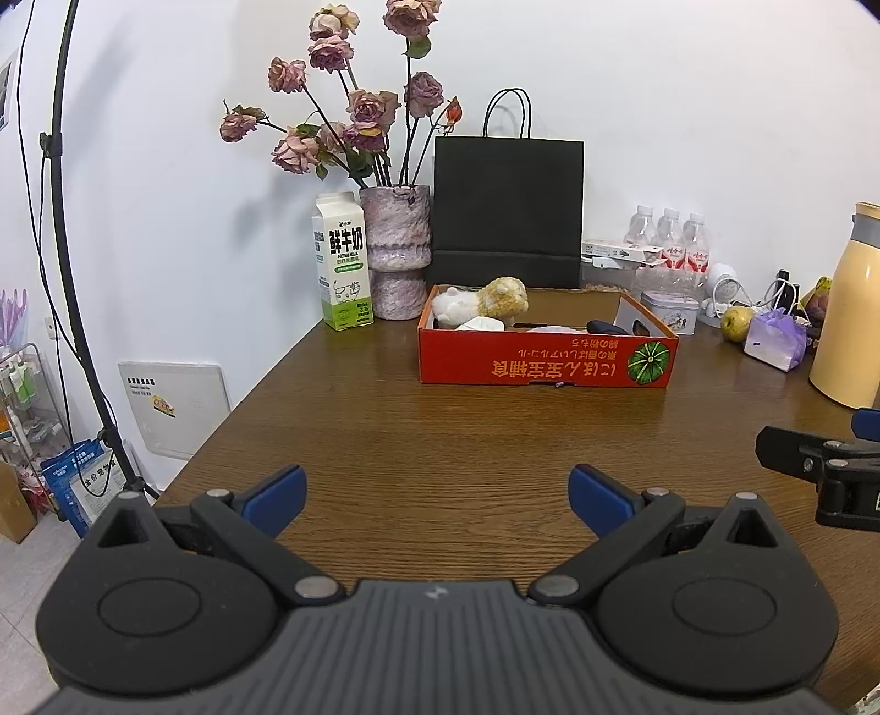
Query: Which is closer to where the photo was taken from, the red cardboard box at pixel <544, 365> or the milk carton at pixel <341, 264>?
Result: red cardboard box
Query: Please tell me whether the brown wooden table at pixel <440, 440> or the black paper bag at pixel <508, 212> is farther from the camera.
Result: black paper bag
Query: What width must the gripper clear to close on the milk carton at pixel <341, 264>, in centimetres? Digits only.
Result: 8.6
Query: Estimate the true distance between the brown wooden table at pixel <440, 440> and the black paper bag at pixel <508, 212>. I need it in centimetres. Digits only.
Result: 42.9
